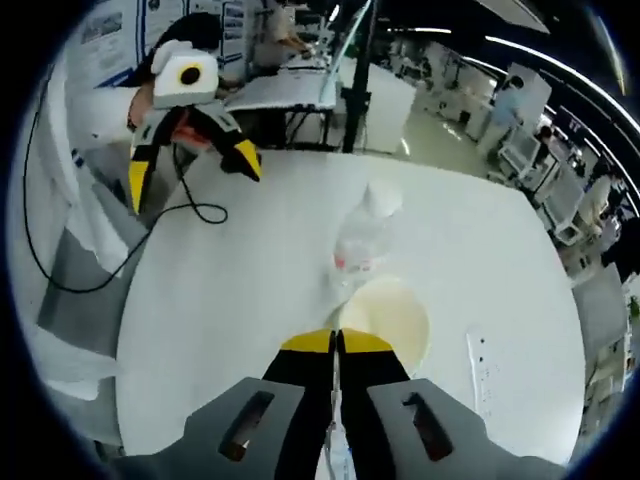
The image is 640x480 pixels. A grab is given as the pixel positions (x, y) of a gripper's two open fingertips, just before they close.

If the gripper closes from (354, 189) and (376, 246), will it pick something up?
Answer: Yes

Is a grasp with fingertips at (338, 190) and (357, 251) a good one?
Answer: No

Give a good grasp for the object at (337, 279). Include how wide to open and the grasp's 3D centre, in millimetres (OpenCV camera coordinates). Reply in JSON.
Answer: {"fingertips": [[344, 206], [401, 230]], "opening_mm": 57, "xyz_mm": [38, -13, 191]}

